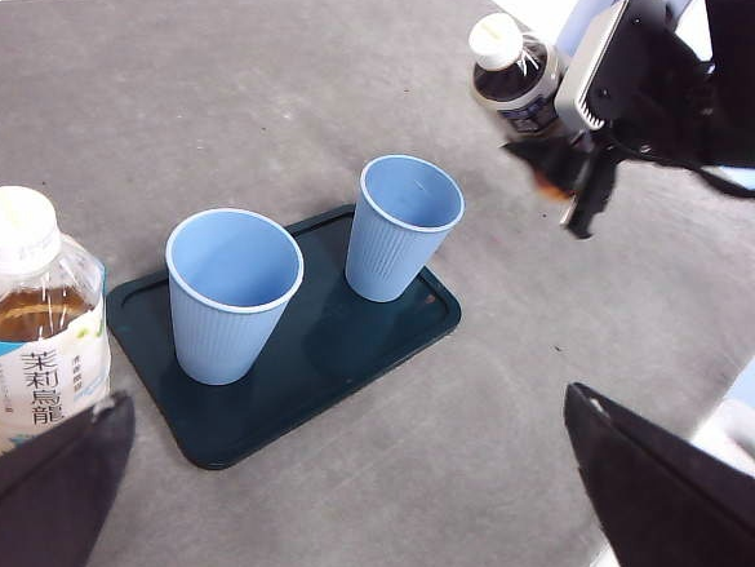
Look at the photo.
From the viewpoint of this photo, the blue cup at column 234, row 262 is 40.7 cm away.
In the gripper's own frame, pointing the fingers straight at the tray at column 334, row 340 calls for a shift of 1.5 cm left and 15.2 cm down.
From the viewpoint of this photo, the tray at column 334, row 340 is 47.1 cm away.
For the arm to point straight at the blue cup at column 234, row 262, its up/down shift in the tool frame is 7.1 cm down.
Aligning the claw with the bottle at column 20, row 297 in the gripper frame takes 12.9 cm left and 2.1 cm down.
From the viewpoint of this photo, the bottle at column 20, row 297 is 22.7 cm away.
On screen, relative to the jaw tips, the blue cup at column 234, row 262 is higher.
